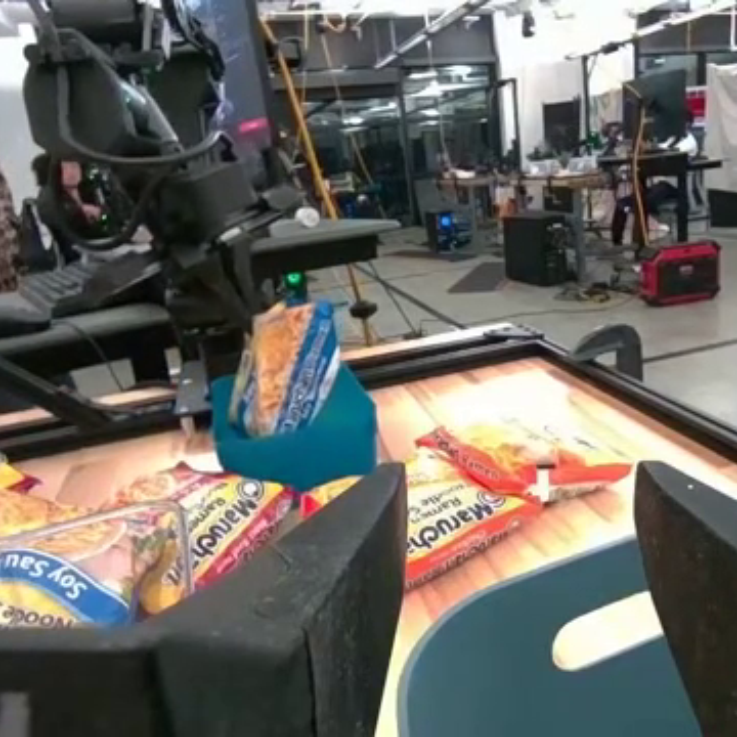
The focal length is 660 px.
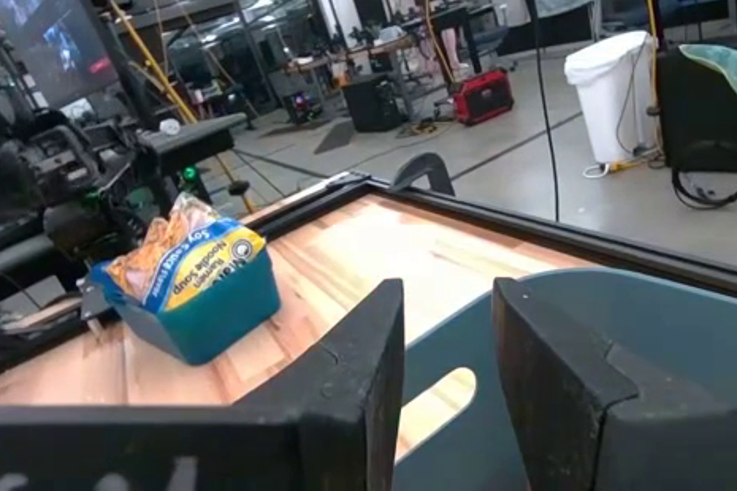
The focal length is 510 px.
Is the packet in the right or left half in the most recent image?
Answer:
left
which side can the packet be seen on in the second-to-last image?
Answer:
right
